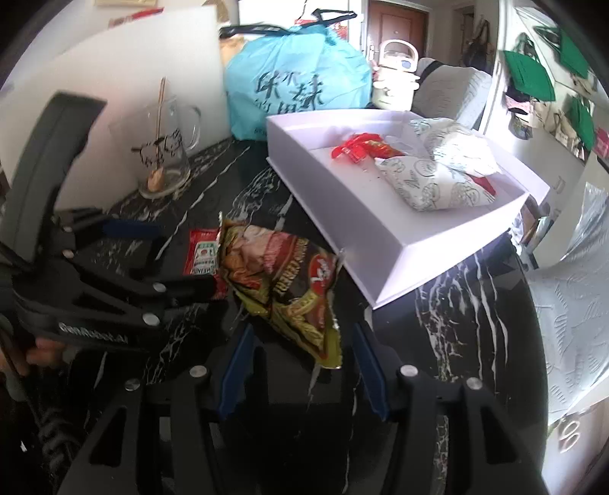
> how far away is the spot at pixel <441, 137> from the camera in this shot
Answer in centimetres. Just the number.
18.0
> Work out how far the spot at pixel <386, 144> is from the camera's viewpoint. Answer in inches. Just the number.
9.8
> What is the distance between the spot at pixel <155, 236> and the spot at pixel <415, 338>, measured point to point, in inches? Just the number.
9.1
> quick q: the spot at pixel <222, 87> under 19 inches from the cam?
Yes
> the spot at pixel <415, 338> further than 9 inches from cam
No
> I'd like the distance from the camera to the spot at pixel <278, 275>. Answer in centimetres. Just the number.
11.6
